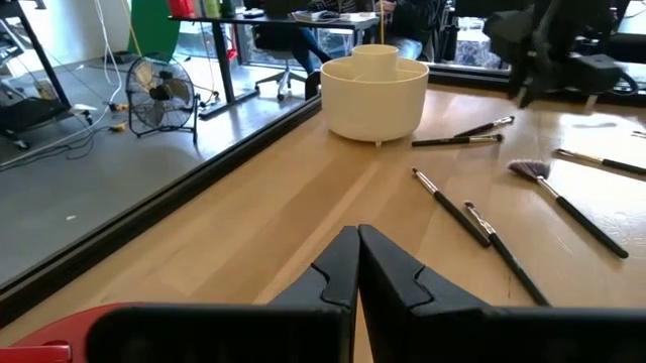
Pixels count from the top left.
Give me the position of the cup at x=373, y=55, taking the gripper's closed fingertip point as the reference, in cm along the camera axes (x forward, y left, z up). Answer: (31.7, -5.3, 18.8)
